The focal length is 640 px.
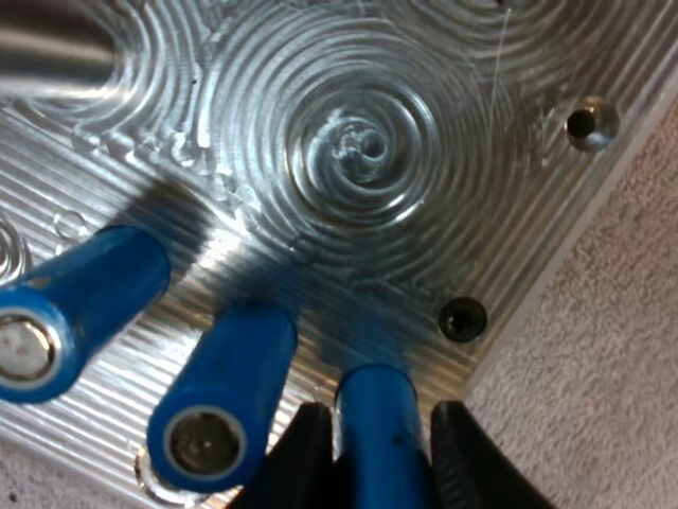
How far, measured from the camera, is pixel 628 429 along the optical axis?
0.21m

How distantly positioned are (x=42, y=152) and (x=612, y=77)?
0.383ft

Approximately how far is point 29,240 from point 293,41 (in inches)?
2.75

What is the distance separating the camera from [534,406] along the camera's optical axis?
21.2 centimetres

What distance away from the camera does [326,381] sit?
14.6 centimetres

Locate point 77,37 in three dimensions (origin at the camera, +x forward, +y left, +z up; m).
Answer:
(0.113, 0.047, 0.039)

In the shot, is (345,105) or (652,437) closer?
(345,105)

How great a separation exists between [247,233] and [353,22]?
0.157 feet

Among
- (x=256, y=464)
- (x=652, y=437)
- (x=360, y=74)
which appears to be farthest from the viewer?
(x=652, y=437)

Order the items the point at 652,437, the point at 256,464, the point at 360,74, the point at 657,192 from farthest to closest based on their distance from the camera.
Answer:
the point at 652,437, the point at 657,192, the point at 360,74, the point at 256,464

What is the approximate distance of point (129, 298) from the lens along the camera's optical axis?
0.12m

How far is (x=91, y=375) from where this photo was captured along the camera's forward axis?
0.480 feet

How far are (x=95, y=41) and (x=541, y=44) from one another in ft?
0.28

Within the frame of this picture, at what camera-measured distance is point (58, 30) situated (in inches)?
4.12

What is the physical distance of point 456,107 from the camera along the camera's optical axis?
132mm

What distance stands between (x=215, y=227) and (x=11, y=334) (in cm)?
5.1

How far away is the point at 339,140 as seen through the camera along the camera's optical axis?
13.3cm

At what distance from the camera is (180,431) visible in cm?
9.7

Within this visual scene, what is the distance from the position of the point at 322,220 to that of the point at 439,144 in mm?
29

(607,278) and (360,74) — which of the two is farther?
(607,278)

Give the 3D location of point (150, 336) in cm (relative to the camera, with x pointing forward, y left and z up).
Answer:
(14.4, 4.3, -1.6)

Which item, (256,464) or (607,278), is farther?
(607,278)

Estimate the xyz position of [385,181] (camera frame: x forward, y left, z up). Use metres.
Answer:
(0.135, -0.008, 0.017)
